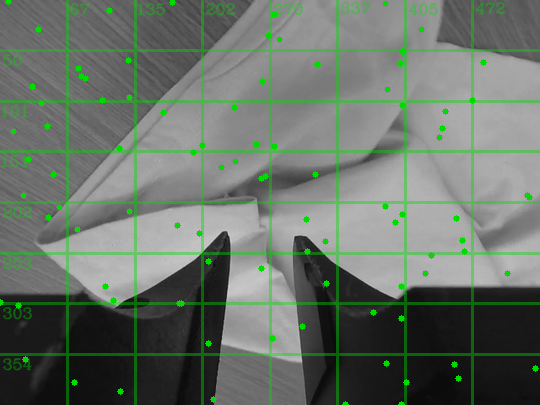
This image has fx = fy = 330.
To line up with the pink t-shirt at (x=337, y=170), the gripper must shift right.
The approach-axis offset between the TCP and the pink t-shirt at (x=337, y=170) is 66 millimeters.
